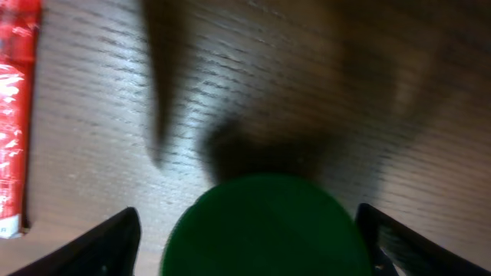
> If the red sachet seen at (16, 129) rolls and bumps the green lid seen at (265, 226), does the green lid seen at (265, 226) get pushed left or right as the camera sees it?
Right
> If a robot that mixes up left and right were told to grab the one on the left in this view, which of the red sachet seen at (16, 129) or the green lid seen at (265, 226) would it grab?
The green lid
